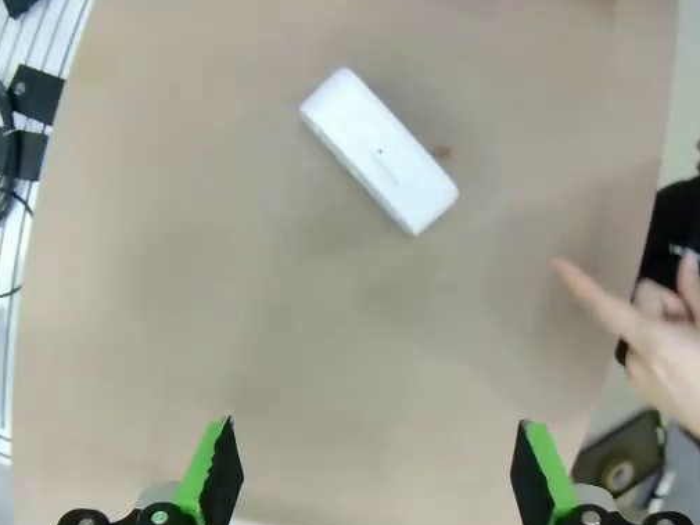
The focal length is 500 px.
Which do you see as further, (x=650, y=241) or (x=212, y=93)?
(x=650, y=241)

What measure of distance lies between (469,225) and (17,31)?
0.616m

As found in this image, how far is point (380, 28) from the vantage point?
0.422 m

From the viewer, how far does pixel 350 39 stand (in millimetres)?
421

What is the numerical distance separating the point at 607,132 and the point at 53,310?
1.869ft

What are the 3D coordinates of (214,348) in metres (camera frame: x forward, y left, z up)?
(0.436, 0.122, -0.076)

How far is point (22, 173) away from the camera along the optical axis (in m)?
0.527

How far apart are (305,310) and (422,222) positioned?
5.34 inches

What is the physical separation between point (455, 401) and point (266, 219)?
244mm

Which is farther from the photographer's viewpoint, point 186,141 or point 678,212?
point 678,212

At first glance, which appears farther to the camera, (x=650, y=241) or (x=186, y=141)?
(x=650, y=241)

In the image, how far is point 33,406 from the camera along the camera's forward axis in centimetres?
42.4

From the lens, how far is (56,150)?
15.95 inches

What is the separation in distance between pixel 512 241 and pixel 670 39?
316 mm

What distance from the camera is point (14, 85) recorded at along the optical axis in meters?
0.510

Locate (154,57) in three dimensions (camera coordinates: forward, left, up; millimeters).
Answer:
(406, 175, 187)

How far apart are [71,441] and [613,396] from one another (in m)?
1.602

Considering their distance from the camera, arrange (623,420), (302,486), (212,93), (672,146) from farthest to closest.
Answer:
(623,420), (672,146), (302,486), (212,93)

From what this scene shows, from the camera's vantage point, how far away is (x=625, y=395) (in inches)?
59.05

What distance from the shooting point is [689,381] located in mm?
263

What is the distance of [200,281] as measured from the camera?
429 millimetres

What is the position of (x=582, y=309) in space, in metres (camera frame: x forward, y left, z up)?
(0.467, -0.233, -0.045)

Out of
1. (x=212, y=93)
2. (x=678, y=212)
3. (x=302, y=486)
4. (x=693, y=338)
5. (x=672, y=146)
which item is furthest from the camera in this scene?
(x=672, y=146)
